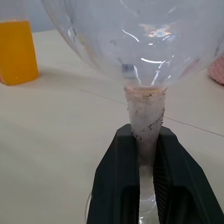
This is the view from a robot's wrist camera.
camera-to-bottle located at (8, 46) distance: 10 in.
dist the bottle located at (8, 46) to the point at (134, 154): 11 in.
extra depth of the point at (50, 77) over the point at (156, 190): 9 in.
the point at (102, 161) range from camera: 3 in.
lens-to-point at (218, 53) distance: 3 in.
